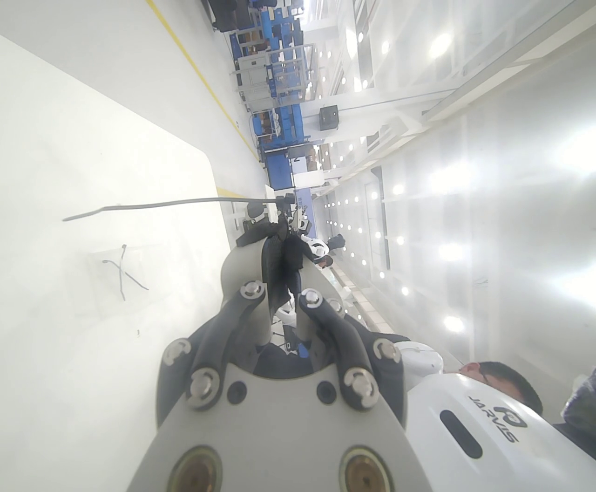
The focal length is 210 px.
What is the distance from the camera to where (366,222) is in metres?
6.637

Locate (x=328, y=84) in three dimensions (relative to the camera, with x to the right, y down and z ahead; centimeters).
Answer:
(112.3, -428.7, 557.6)

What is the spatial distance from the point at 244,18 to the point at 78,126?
4938 mm

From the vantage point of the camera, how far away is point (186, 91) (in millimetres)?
2318

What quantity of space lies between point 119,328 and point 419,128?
5484 mm

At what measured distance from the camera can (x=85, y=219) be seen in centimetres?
28.5

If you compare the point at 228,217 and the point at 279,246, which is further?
the point at 228,217

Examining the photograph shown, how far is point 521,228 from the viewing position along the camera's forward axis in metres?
2.873

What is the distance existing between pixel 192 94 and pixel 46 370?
3.074 meters

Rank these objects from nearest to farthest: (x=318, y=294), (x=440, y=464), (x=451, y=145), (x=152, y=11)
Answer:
(x=318, y=294) < (x=440, y=464) < (x=152, y=11) < (x=451, y=145)

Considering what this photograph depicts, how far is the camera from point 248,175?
4622 mm

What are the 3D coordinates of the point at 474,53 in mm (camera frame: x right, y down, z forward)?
(2741, -2788, 3031)

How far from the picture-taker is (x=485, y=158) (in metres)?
3.154

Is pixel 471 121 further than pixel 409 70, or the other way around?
pixel 409 70

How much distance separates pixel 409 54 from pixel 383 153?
1822mm

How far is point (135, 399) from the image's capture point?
0.314m

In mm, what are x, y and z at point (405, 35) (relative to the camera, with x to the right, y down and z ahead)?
(2285, -4000, 3982)

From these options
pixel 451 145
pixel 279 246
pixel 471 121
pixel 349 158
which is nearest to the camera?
pixel 279 246

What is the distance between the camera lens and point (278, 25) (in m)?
4.339

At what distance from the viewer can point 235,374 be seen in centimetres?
6.5

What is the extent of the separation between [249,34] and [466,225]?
5.774 meters

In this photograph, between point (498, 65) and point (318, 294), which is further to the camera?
point (498, 65)

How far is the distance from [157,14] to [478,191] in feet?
15.414
